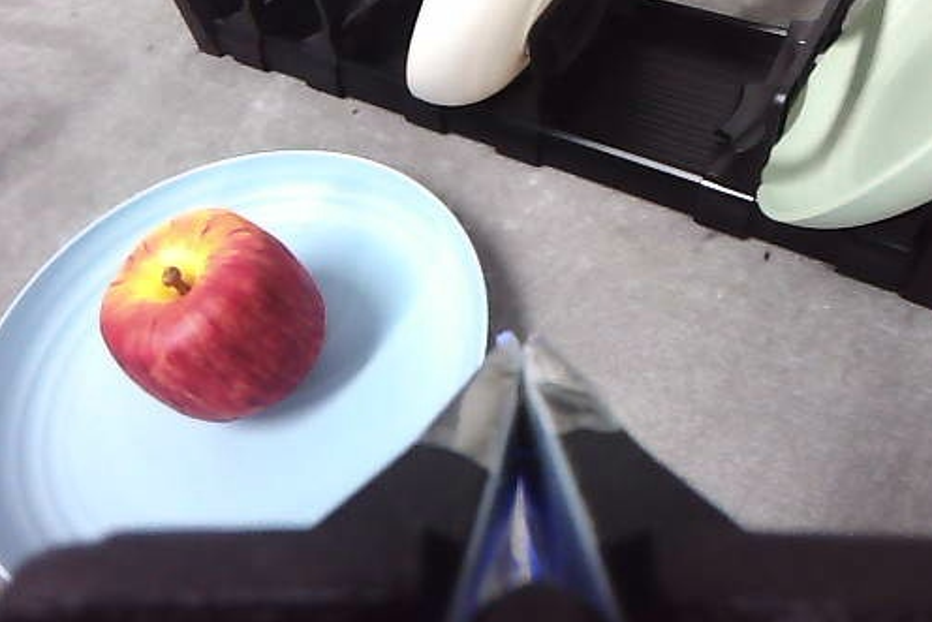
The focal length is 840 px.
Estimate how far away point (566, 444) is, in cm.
9.6
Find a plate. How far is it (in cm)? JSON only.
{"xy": [386, 299], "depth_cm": 35.6}
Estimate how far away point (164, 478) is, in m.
0.32
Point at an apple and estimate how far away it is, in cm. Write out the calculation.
Location: (211, 311)
Endpoints: (132, 251), (298, 384)
Apparent size = sqrt((298 - 132)**2 + (384 - 251)**2) = 213 px
Physical size ~ 7.5 cm
Distance from the camera = focal length * physical size / apparent size = 840 * 7.5 / 213 = 29.6 cm
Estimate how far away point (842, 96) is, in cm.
37.8
